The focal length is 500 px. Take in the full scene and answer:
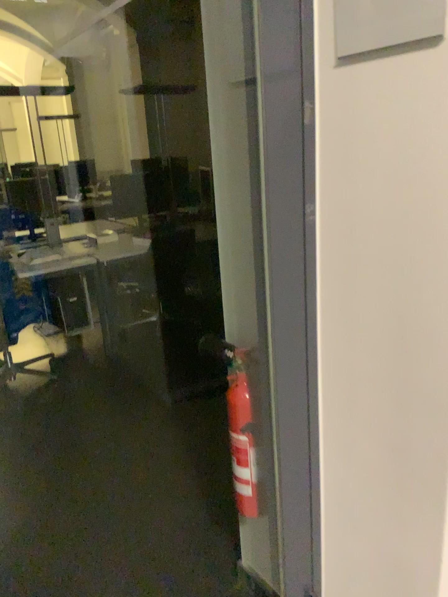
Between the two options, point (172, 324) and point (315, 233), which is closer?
point (315, 233)

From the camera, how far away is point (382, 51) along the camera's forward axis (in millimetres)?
840

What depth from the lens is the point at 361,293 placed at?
996 mm

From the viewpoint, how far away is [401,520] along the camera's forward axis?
3.42 feet

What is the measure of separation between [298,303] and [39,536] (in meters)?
1.59

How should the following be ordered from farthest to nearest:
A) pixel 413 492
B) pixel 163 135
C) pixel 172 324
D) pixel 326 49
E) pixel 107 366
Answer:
pixel 163 135
pixel 172 324
pixel 107 366
pixel 413 492
pixel 326 49

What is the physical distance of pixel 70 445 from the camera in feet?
8.45

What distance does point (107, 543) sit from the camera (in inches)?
75.6

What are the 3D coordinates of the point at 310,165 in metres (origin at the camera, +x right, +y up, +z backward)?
(0.18, 0.26, -1.02)

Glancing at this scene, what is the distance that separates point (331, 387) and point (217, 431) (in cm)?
162

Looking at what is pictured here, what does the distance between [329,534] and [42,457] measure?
175 centimetres

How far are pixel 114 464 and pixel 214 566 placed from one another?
807 millimetres

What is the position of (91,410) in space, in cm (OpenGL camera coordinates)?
(-78, -70, -292)

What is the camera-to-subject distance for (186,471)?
2.32m

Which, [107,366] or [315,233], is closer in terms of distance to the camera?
[315,233]

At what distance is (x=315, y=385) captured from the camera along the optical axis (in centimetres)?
112

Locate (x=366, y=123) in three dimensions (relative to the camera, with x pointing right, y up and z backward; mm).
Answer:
(258, 303, -891)

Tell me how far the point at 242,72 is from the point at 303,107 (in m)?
0.15

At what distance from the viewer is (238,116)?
1106 millimetres

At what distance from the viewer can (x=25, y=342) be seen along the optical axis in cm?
327

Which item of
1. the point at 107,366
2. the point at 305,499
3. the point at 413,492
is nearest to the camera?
the point at 413,492

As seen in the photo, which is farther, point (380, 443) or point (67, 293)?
point (67, 293)

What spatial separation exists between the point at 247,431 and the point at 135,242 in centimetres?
286
